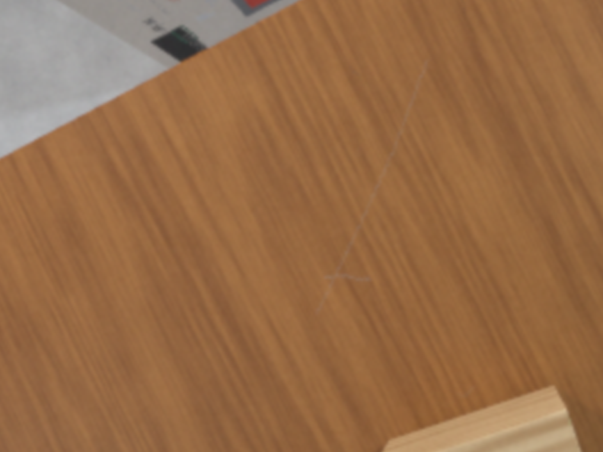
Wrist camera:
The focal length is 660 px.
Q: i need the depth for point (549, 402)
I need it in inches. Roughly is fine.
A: Approximately 7 inches
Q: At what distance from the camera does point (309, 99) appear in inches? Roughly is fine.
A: Approximately 10 inches
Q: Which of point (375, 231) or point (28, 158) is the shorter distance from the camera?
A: Point (375, 231)
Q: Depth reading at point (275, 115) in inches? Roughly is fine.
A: Approximately 10 inches
